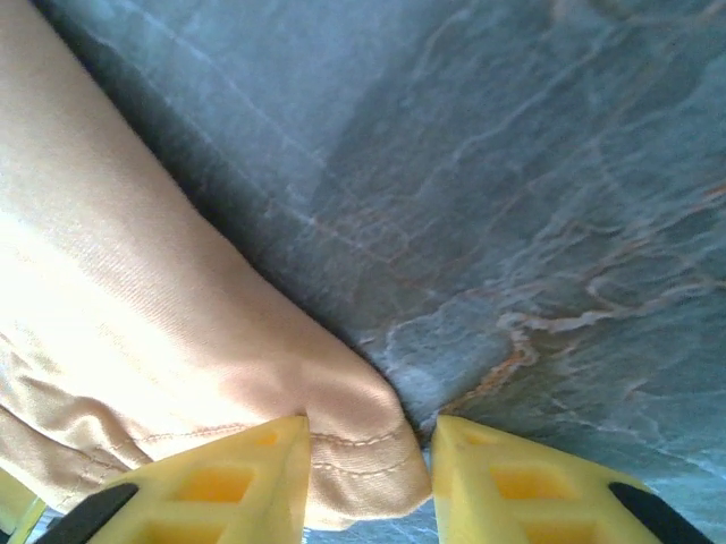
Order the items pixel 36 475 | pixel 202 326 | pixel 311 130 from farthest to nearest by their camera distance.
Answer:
1. pixel 36 475
2. pixel 202 326
3. pixel 311 130

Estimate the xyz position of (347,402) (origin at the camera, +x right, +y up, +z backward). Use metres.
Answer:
(-0.004, -0.026, -0.086)

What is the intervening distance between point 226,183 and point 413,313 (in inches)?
1.38

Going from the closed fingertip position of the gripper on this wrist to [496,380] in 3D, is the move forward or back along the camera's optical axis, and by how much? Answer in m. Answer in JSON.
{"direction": "back", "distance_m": 0.018}

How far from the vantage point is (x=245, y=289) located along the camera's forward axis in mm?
75

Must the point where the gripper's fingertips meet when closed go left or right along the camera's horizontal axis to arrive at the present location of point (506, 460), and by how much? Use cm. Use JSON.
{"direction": "right", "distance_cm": 2.2}

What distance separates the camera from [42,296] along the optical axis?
0.287 feet

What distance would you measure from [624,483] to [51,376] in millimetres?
134

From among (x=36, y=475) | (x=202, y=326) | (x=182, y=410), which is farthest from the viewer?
(x=36, y=475)

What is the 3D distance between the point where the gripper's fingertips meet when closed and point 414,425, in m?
0.01

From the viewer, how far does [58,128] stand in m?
0.06

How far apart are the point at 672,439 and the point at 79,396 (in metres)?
0.14

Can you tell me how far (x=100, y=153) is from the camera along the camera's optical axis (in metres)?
0.06

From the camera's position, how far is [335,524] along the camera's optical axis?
0.12 m

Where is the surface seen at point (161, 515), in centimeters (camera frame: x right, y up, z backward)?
(-2.7, -3.2, -5.7)

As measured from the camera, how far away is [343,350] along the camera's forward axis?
0.268ft

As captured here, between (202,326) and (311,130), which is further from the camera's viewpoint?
(202,326)

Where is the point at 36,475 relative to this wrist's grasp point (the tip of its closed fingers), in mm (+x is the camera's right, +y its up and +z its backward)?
(-107, -32, -49)

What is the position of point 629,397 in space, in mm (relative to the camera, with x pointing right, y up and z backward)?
(40, -20, -67)

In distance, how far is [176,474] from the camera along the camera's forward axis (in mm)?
67

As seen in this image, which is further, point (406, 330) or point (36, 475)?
point (36, 475)

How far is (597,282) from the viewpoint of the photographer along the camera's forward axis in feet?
0.18

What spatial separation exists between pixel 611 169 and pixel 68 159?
69 millimetres

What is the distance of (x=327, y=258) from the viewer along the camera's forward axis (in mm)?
69

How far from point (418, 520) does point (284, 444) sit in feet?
0.24

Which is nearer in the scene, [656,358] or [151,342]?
[656,358]

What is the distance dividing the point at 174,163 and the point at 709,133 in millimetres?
66
